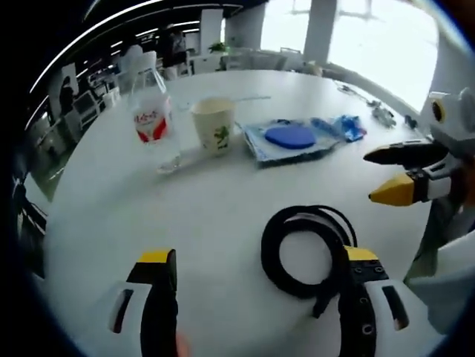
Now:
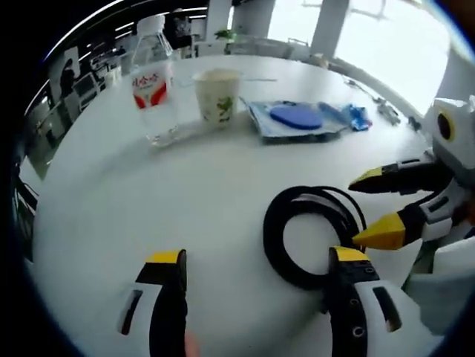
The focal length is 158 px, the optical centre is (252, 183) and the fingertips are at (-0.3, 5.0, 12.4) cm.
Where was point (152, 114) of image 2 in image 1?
[155, 145]
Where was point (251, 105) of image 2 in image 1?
[246, 129]
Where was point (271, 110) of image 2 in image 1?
[265, 132]
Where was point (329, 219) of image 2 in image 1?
[323, 236]
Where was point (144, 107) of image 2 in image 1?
[147, 141]
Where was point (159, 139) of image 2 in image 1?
[162, 167]
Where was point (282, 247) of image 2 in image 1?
[278, 262]
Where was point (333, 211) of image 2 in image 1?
[327, 228]
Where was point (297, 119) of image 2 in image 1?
[291, 139]
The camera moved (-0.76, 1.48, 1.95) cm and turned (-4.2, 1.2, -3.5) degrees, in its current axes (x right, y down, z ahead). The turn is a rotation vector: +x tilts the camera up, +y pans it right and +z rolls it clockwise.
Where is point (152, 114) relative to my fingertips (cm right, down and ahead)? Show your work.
In image 1: (155, 145)
Lens distortion: too large to triangulate
Depth by eye ≈ 14.8 cm
Right of the camera ≈ -12.0 cm
Down from the camera ≈ -8.2 cm
Offset = (right, down, depth) - fingertips = (-12.0, -8.2, 14.8) - (-0.3, 5.0, 12.4) = (-11.7, -13.2, 2.4) cm
Between the fingers? no
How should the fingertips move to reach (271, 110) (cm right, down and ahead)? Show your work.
In image 1: (265, 132)
Lens distortion: too large to triangulate
Depth by eye ≈ 25.9 cm
Right of the camera ≈ 3.3 cm
Down from the camera ≈ -13.0 cm
Offset = (right, down, depth) - fingertips = (3.3, -13.0, 25.9) - (-0.3, 5.0, 12.4) = (3.6, -18.0, 13.5) cm
Between the fingers? no
